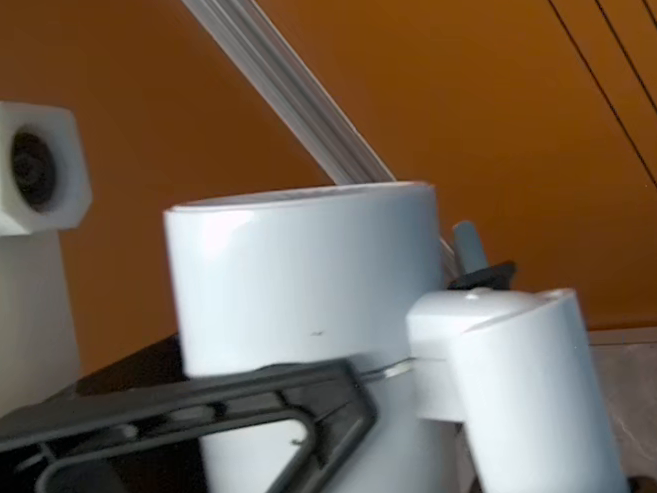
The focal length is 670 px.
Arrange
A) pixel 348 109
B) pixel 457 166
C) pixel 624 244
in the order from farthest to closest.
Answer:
1. pixel 348 109
2. pixel 457 166
3. pixel 624 244

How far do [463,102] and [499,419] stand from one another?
0.557 m

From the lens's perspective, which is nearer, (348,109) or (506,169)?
(506,169)

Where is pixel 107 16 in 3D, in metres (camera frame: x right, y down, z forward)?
(-0.197, -0.204, 0.742)

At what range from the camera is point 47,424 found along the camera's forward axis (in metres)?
0.152

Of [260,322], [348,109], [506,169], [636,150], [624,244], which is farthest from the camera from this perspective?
[348,109]

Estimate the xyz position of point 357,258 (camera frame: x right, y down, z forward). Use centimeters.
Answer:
(0.8, 0.3, 15.2)

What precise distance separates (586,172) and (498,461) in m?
0.528

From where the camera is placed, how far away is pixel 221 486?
16.1cm

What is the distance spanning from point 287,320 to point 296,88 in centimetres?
66.5

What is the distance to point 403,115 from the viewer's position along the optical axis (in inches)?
28.96

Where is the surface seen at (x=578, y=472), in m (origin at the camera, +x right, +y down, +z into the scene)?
(0.054, 0.046, 0.135)

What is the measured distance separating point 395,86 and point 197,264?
58.2cm

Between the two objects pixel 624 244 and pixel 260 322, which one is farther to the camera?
pixel 624 244

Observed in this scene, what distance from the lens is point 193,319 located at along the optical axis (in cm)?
16.4

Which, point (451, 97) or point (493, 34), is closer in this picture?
point (493, 34)

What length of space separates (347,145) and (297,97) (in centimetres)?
7.2

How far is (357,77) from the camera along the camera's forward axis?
741 mm

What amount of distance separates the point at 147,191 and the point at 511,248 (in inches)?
15.14

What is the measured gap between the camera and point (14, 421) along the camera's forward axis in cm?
15.8

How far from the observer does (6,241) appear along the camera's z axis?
203 mm

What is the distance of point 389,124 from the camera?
2.499 feet

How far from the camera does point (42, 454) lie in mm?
152
